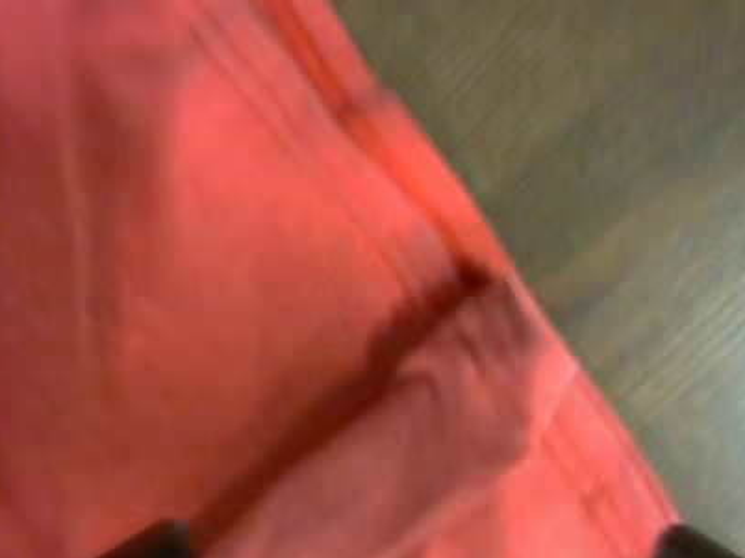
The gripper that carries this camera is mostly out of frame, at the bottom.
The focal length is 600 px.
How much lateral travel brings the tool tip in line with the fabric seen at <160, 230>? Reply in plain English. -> In the left-right direction, the fabric seen at <160, 230> is displaced from the claw by 0.075 m to the left.
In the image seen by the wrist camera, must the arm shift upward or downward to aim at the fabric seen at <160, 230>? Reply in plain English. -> Seen from the hand camera, aiming at the fabric seen at <160, 230> calls for a shift up.
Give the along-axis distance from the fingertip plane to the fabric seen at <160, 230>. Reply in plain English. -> The forward distance from the fingertips along the tool axis to the fabric seen at <160, 230> is 0.094 m.
